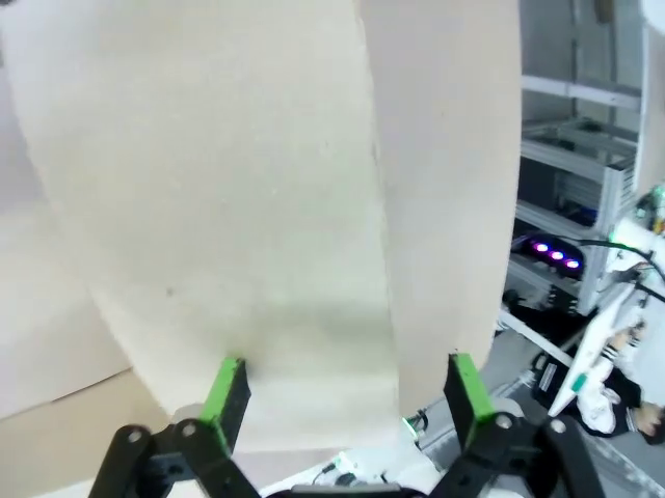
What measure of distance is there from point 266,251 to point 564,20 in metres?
2.240

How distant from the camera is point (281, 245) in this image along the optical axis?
115 mm

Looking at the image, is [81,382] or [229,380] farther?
[81,382]

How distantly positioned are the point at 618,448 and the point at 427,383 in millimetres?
2959

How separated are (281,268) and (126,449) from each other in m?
0.072

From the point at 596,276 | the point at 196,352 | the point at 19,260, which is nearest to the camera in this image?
the point at 196,352

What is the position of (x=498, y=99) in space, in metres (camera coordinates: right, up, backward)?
(0.168, 0.162, -0.332)

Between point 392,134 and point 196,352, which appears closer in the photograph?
point 196,352

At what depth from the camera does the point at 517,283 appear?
2.016 metres

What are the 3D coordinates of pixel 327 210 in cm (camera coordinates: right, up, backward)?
(-0.2, 1.4, -11.2)

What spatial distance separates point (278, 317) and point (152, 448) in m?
0.060

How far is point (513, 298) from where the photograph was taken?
79.01 inches

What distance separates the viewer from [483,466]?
7.6 cm

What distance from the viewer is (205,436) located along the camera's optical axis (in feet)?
0.300

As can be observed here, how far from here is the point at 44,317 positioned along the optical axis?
20.8 centimetres

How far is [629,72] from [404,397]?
2.706 m

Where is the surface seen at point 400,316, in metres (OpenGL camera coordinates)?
(0.072, -0.063, -0.394)

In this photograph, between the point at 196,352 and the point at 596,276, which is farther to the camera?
the point at 596,276

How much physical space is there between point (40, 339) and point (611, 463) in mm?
3367

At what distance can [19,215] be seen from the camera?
17.7 cm

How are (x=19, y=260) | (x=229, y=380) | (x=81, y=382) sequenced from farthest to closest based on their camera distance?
(x=81, y=382), (x=19, y=260), (x=229, y=380)

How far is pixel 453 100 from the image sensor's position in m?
0.307

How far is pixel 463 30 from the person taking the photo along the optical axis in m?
0.279
